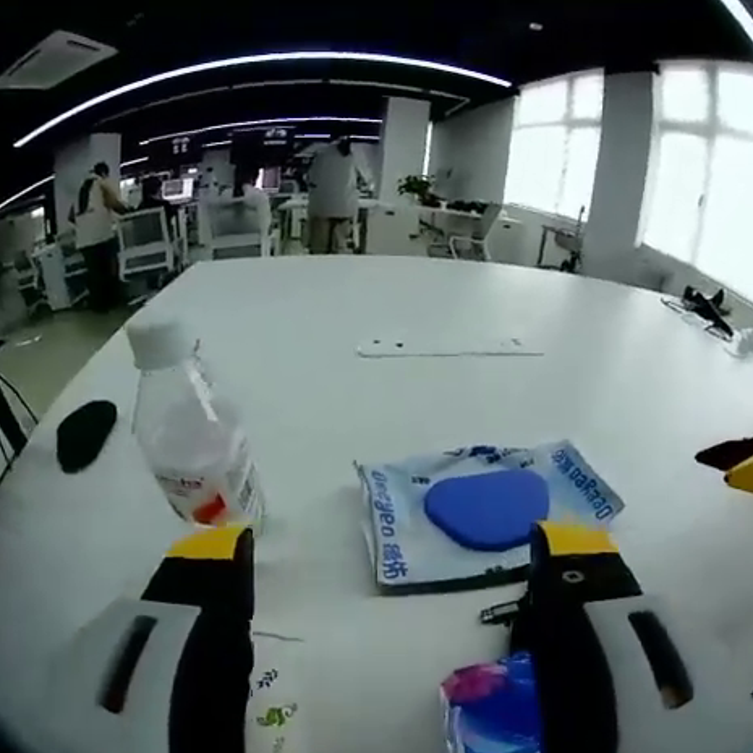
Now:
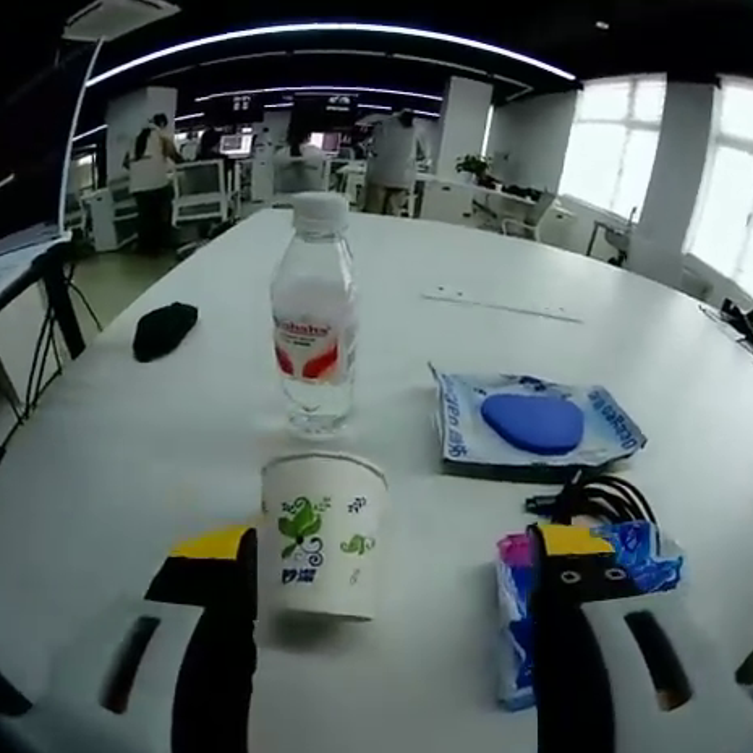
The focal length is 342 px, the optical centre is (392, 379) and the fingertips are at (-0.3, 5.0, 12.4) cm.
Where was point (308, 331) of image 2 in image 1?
[182, 484]
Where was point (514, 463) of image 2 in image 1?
[463, 576]
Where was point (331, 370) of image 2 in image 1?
[223, 513]
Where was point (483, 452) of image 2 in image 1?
[426, 565]
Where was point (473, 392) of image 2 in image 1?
[412, 484]
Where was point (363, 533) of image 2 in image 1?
[279, 704]
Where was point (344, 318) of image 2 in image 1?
[221, 462]
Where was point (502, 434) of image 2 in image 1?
[451, 534]
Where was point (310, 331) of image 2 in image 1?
[183, 484]
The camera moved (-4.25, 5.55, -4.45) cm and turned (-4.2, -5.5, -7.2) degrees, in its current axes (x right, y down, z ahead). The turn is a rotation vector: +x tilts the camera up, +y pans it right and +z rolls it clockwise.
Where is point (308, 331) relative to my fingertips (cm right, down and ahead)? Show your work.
Same point in image 1: (182, 484)
Lens distortion: too large to triangulate
Depth by eye ≈ 19.3 cm
Right of the camera ≈ -4.9 cm
Down from the camera ≈ -2.8 cm
From the fingertips = (right, down, depth) − fingertips = (-4.9, -2.8, 19.3) − (-0.3, 5.0, 12.4) = (-4.6, -7.8, 6.9) cm
Between the fingers? no
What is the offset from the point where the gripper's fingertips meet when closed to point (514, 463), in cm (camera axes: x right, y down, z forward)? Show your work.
Same point in image 1: (463, 576)
Lens distortion: too large to triangulate
Depth by eye ≈ 24.6 cm
Right of the camera ≈ 9.4 cm
Down from the camera ≈ 6.5 cm
From the fingertips = (right, down, depth) − fingertips = (9.4, 6.5, 24.6) − (-0.3, 5.0, 12.4) = (9.7, 1.5, 12.2) cm
Between the fingers? no
